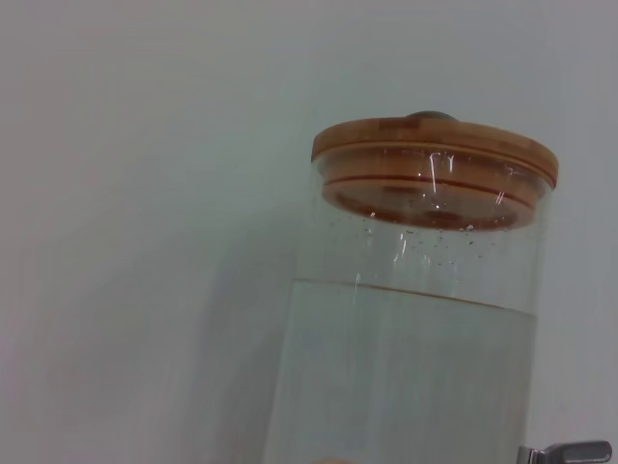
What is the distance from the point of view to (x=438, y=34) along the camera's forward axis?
496 millimetres

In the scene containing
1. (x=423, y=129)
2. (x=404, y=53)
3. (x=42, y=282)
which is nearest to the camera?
(x=423, y=129)

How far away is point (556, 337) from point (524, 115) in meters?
0.20

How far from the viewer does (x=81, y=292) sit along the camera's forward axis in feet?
1.37

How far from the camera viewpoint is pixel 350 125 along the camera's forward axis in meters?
0.32

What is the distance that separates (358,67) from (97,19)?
202 millimetres

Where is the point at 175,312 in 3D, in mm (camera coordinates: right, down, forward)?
(-93, 57, 432)

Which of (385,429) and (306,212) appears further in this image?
(306,212)

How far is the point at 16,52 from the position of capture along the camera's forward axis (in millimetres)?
421

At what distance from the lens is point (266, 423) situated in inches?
17.49

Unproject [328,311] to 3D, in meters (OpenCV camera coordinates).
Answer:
(0.015, 0.044, 0.337)

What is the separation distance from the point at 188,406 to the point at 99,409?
0.200 feet

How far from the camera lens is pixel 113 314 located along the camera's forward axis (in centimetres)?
42.3

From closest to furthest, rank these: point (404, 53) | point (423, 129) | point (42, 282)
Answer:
1. point (423, 129)
2. point (42, 282)
3. point (404, 53)

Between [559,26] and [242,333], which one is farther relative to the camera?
[559,26]

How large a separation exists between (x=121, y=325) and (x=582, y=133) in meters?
0.42

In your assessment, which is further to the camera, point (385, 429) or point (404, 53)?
point (404, 53)

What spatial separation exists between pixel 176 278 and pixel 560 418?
37.0 centimetres

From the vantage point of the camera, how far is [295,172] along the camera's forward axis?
0.46 m

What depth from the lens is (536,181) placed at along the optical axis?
0.32 meters

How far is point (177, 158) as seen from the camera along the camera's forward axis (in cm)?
44.1

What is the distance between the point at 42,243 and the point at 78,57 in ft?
0.45

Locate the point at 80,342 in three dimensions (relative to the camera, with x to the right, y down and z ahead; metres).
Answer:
(-0.156, 0.076, 0.417)
